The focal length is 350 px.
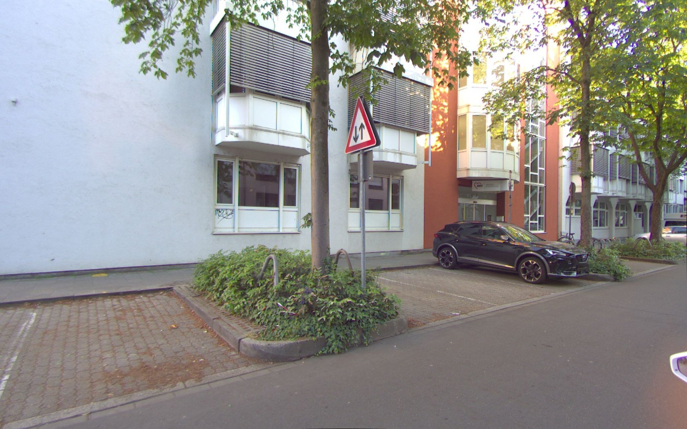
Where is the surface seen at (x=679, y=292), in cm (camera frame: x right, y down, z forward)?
(728, 158, 769)

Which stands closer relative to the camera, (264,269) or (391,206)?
(264,269)

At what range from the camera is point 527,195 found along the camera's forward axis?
2115 centimetres

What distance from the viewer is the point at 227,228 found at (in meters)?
10.1

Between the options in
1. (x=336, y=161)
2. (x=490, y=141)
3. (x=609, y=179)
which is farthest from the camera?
(x=609, y=179)

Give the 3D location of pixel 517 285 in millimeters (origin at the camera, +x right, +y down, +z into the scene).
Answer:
(4098, 1566, 8408)

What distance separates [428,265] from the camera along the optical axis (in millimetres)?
11326

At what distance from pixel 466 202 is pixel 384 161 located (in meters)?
10.3

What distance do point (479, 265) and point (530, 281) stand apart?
8.34 ft

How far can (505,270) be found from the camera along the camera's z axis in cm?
1049

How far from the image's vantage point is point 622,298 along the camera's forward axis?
705cm

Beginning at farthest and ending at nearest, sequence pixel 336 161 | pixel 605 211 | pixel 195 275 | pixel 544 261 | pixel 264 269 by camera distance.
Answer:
1. pixel 605 211
2. pixel 336 161
3. pixel 544 261
4. pixel 195 275
5. pixel 264 269

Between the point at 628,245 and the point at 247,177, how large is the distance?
55.1 ft

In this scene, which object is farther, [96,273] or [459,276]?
[459,276]

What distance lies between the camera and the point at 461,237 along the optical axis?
426 inches

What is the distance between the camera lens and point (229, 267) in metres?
5.77

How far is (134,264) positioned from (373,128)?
7.12m

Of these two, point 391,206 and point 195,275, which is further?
point 391,206

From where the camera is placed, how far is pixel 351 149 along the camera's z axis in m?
5.28

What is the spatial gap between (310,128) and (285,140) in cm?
496

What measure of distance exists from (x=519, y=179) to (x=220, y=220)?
17285mm

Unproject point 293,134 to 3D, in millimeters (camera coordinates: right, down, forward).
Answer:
(-1478, -2238, 9961)

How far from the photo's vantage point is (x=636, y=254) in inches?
586
